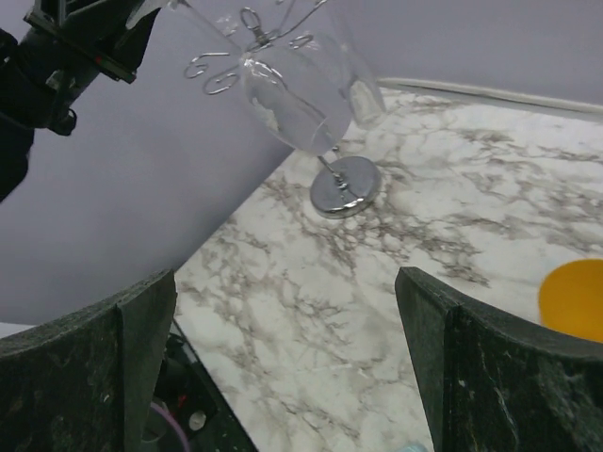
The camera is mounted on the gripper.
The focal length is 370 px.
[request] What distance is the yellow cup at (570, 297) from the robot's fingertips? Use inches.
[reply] The gap from the gripper tips to the yellow cup at (570, 297) is around 11.1 in.
